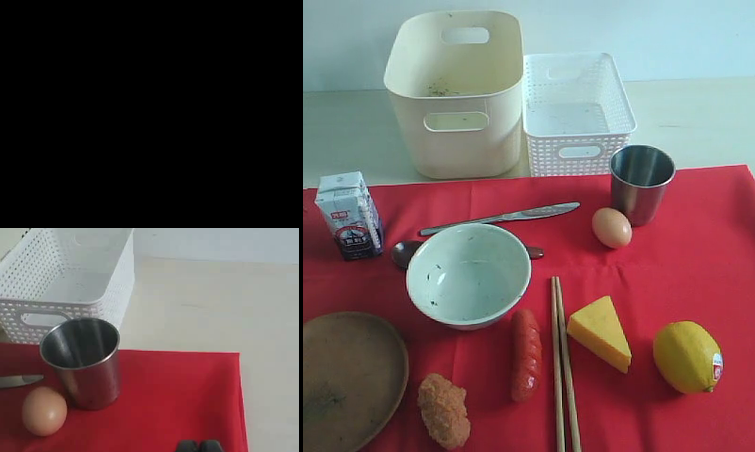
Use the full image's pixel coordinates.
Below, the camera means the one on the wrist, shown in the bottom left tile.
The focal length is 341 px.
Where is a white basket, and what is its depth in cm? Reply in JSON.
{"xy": [62, 273], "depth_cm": 57.1}
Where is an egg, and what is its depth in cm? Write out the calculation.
Location: (43, 412)
Endpoints: (32, 432), (56, 391)
Span in pixels = √((56 - 32)² + (432 - 391)²) = 48 px
Actual span ≈ 4.6 cm
Distance from the camera = focal length × actual span / span in pixels = 341 × 4.6 / 48 = 32.7 cm
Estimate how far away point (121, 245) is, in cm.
54.7
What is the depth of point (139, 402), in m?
0.389
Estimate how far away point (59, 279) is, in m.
0.560
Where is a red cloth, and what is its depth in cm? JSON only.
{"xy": [150, 419], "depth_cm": 37.4}
